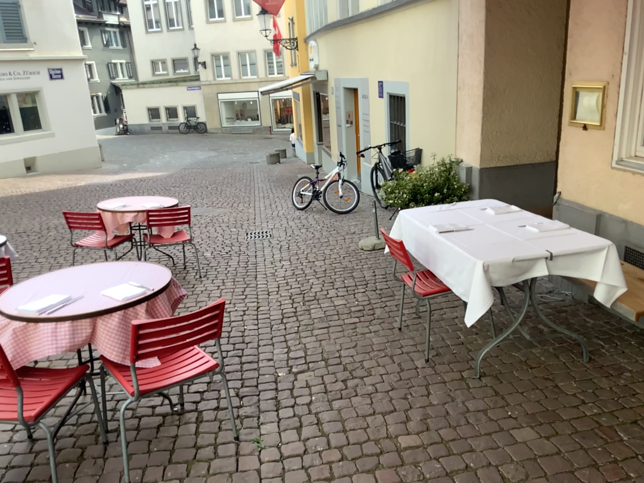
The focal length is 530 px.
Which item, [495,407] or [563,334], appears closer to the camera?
[495,407]

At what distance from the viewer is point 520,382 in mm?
2883

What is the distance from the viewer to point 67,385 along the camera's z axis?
2.42 m

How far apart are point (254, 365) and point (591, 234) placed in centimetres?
241

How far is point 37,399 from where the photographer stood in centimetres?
236

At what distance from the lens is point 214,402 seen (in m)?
3.00

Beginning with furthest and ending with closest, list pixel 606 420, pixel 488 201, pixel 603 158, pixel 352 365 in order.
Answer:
pixel 488 201
pixel 603 158
pixel 352 365
pixel 606 420

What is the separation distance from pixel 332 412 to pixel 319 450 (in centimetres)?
33

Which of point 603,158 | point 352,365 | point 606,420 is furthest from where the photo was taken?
point 603,158

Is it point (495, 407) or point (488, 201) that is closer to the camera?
point (495, 407)

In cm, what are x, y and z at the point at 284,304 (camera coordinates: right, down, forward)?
(-27, 53, 453)

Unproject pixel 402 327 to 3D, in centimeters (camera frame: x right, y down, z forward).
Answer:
(61, 61, 379)

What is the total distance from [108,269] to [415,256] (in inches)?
77.9

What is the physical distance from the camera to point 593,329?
3.42m

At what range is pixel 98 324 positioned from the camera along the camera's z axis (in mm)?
2379

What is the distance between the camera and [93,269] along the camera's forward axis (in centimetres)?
296

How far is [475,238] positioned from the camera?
3.05 metres

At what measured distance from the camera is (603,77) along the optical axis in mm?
3570

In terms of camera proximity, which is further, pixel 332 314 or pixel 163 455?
pixel 332 314

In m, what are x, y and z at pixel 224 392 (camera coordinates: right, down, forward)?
(-0.54, 0.88, 3.12)

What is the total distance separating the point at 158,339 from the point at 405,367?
1500mm

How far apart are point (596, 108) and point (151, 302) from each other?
319 cm

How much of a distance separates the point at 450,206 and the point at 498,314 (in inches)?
36.1
